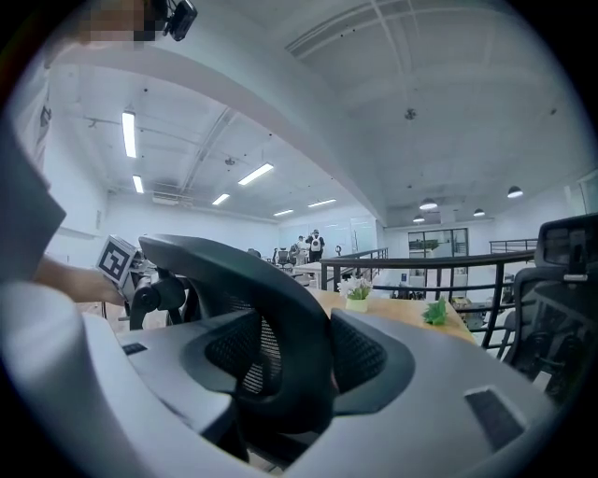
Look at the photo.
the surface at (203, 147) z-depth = 226.6 cm.
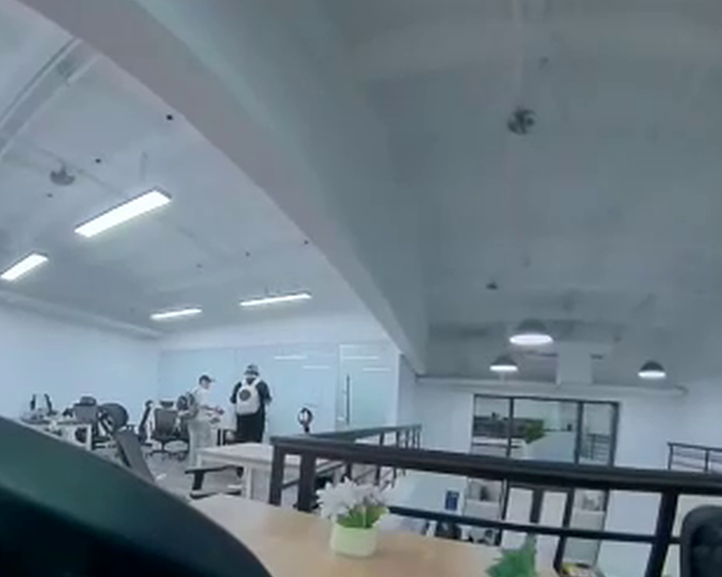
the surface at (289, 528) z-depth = 92.6 cm.
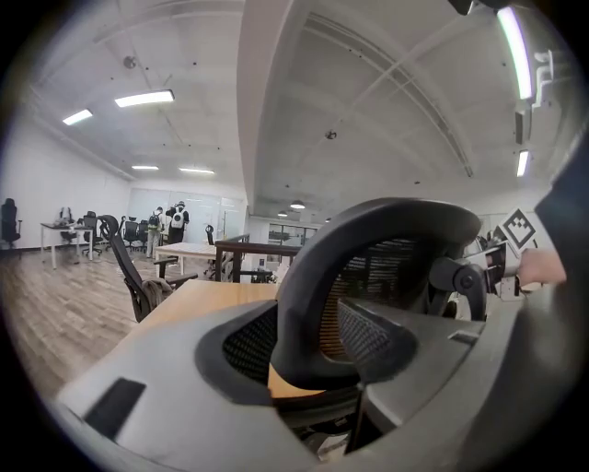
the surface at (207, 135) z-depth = 289.6 cm.
